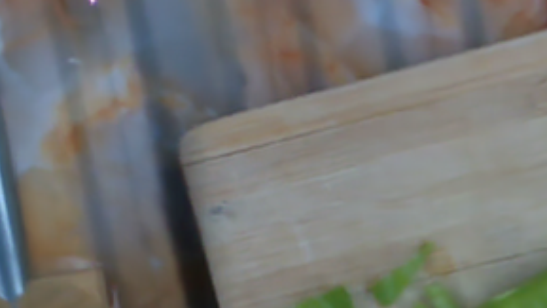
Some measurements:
the surface at (254, 180) to the surface at (460, 305) dist: 11.5 cm.
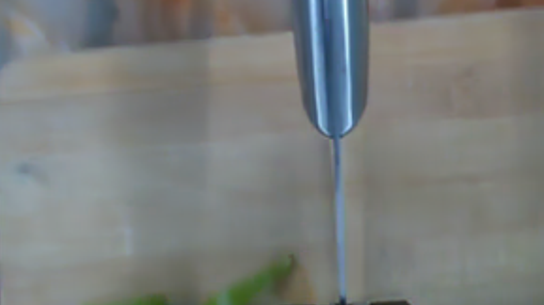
the surface at (2, 49) to the surface at (19, 89) dist: 3.1 cm.
